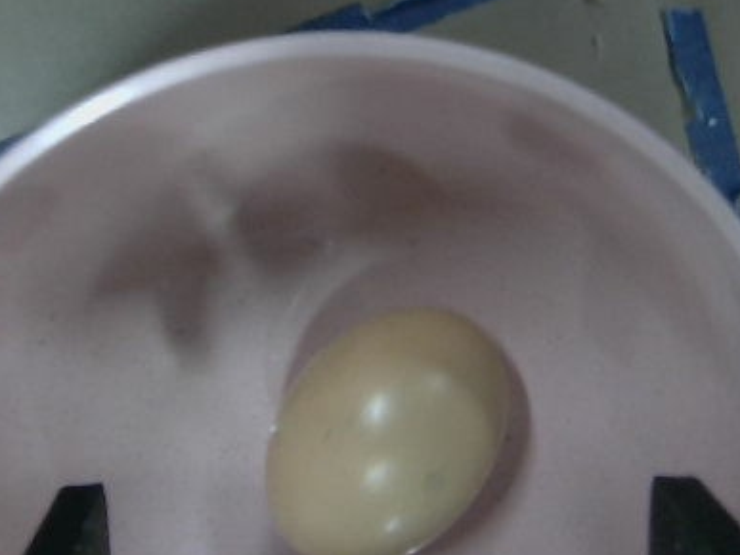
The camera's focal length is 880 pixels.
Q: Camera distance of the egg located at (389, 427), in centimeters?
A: Approximately 17.2 cm.
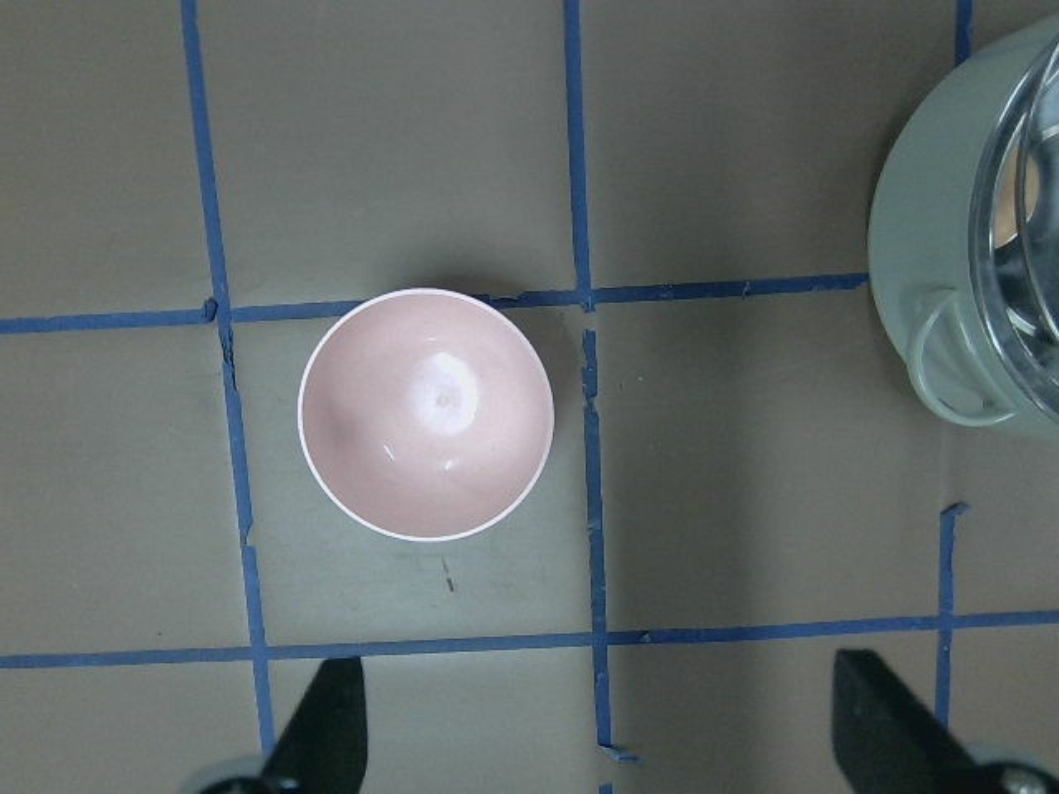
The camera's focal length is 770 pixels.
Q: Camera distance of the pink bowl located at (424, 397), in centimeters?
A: Approximately 50.3 cm.
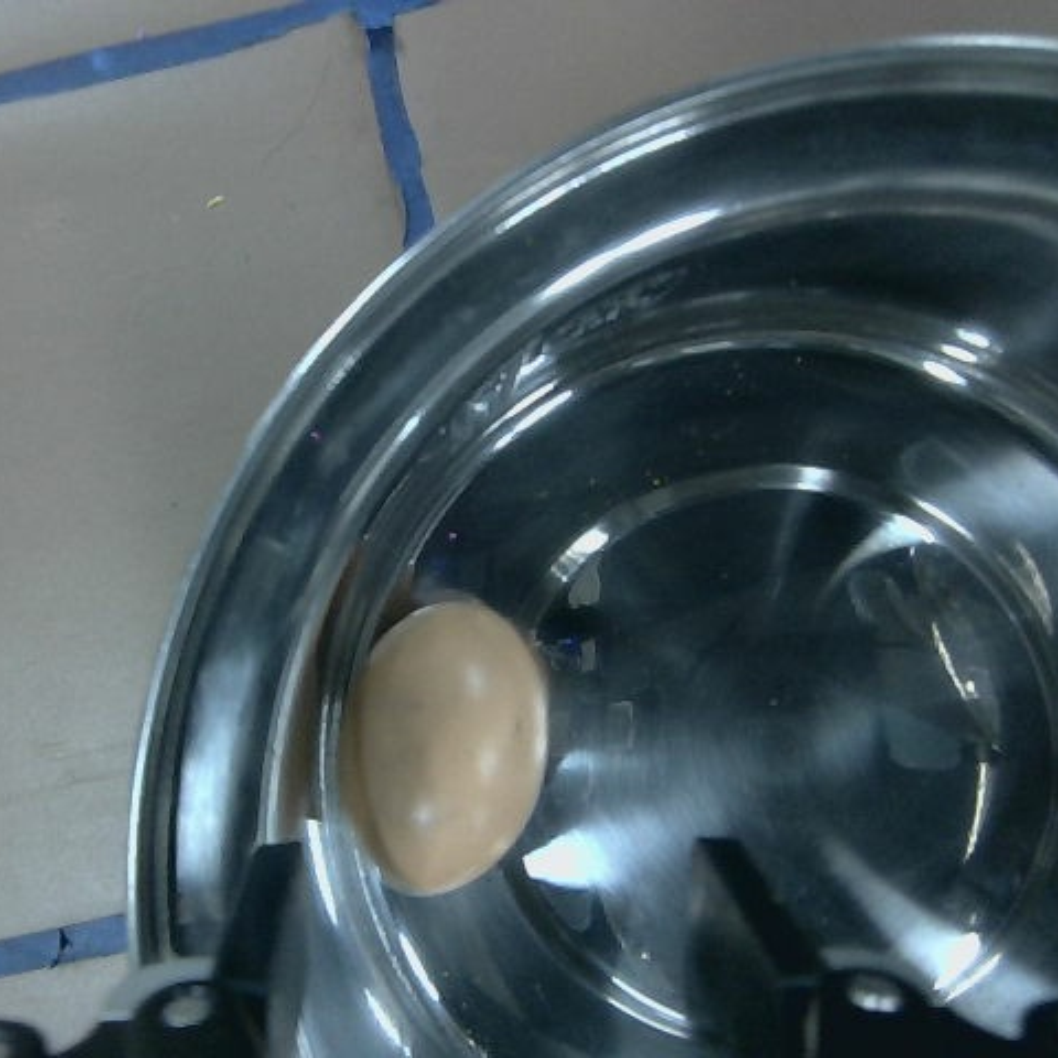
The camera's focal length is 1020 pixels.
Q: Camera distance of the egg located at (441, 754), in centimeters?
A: Approximately 21.5 cm.
